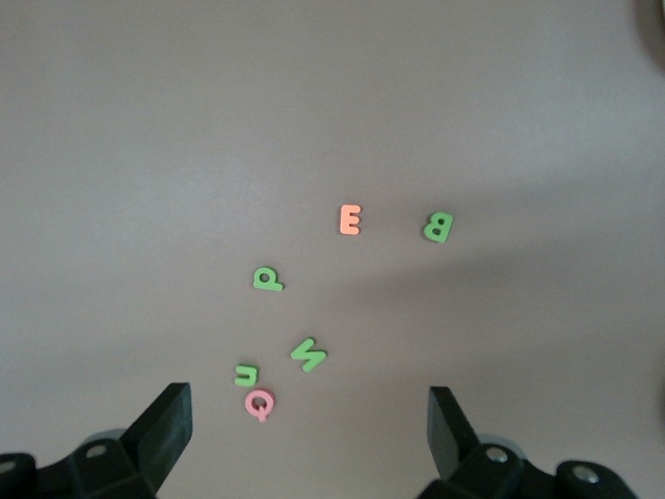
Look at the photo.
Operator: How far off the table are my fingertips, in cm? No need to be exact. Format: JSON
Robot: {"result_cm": 30}
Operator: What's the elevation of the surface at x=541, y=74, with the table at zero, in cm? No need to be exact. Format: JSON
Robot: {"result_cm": 0}
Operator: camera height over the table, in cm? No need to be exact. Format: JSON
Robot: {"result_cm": 45}
